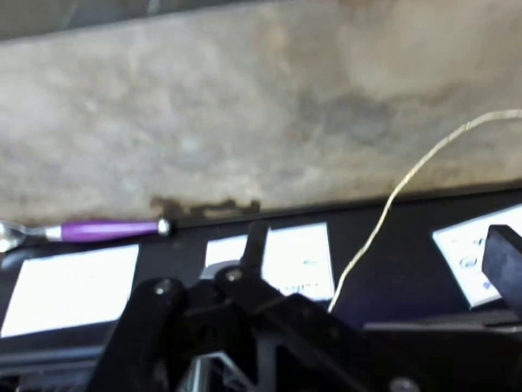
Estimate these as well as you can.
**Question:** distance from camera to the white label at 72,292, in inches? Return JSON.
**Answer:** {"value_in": 11.8}

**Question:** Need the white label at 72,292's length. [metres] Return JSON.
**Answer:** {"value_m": 0.096}

